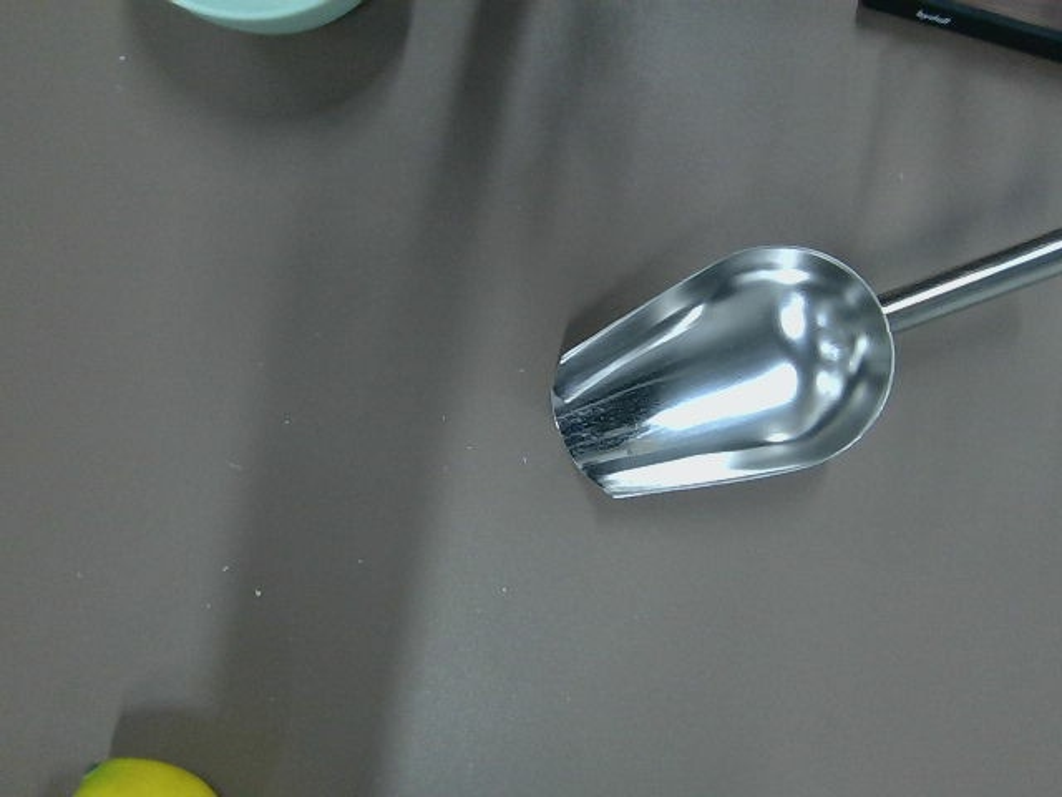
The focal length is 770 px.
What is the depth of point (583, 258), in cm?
36.6
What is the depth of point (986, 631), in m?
0.37
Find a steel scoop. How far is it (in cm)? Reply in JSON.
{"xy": [732, 376], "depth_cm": 34.8}
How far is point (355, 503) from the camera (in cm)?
36.9
